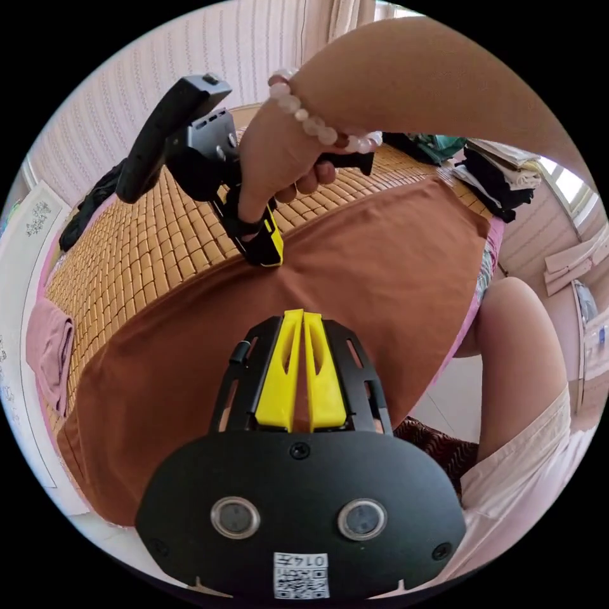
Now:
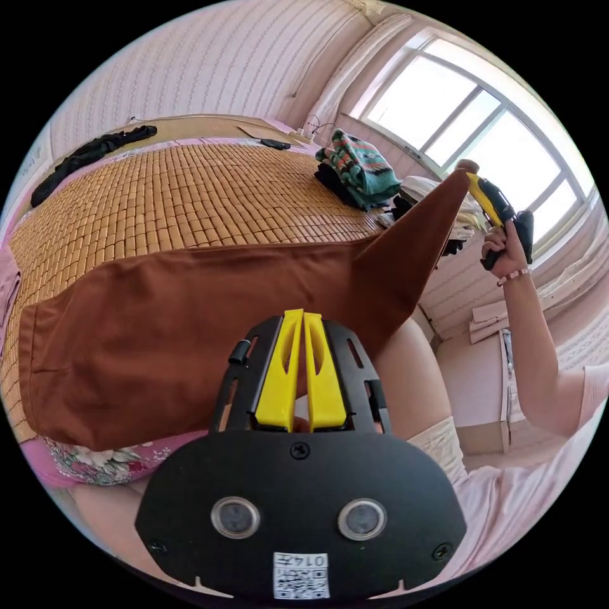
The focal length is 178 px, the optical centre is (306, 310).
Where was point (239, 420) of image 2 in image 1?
on the gripper
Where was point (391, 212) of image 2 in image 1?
[461, 164]
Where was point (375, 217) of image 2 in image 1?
[448, 171]
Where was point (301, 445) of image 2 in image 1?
on the gripper
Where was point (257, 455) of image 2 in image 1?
on the gripper
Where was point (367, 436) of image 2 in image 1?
on the gripper
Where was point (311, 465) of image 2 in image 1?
on the gripper
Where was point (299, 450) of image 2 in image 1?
on the gripper
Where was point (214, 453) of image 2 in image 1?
on the gripper
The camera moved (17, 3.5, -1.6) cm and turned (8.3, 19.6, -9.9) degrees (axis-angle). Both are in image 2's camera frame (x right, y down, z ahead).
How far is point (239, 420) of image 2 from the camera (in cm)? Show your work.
Match in image 1: it moves with the camera, so can't triangulate
Depth by eye ≈ 5.8 cm
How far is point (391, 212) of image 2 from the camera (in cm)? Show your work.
Match in image 1: (461, 164)
Lens distortion: too large to triangulate
Depth by eye ≈ 76.5 cm
